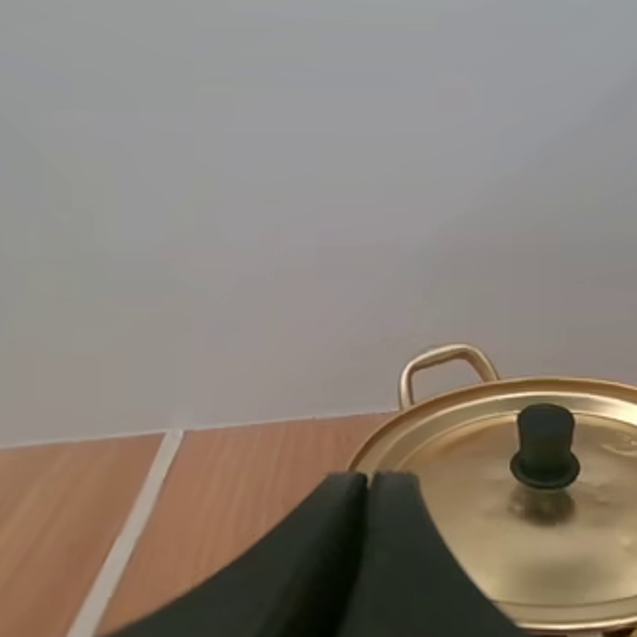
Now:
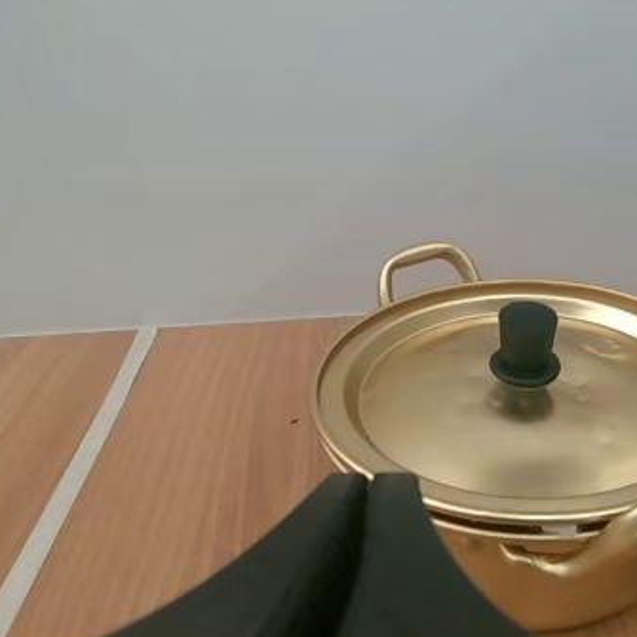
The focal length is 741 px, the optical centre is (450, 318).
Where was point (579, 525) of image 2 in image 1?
[604, 633]
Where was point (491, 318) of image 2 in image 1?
[510, 417]
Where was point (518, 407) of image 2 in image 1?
[539, 510]
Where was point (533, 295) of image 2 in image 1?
[550, 392]
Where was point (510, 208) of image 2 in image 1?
[525, 303]
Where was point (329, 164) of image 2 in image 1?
[349, 268]
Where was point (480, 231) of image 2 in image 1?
[496, 326]
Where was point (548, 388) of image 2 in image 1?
[568, 490]
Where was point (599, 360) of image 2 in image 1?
[618, 458]
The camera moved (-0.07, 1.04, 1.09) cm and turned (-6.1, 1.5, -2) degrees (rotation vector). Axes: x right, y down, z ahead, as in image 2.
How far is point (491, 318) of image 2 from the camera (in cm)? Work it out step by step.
In image 1: (510, 417)
Lens distortion: small
With the camera's turn undone = (510, 417) rotated by (6.1, -1.5, 2) degrees = (488, 339)
Shift in y = 339 − 318 = 21 px
Pixels from centre = 339 − 318 = 21 px
Depth = (focal length × move down − pixels from centre × move ahead) ÷ shift = (741 × 1.04 − 21 × 1.09) ÷ 21 = (770.64 − 22.89) ÷ 21 = 747.75 ÷ 21 = 35.6 cm
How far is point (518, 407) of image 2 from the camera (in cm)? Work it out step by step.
In image 1: (539, 510)
Lens distortion: small
With the camera's turn undone = (539, 510) rotated by (6.1, -1.5, 2) degrees = (512, 430)
Shift in y = 430 − 407 = 23 px
Pixels from centre = 430 − 318 = 112 px
Depth = (focal length × move down − pixels from centre × move ahead) ÷ shift = (741 × 1.04 − 112 × 1.09) ÷ 23 = (770.64 − 122.08) ÷ 23 = 648.56 ÷ 23 = 28.2 cm
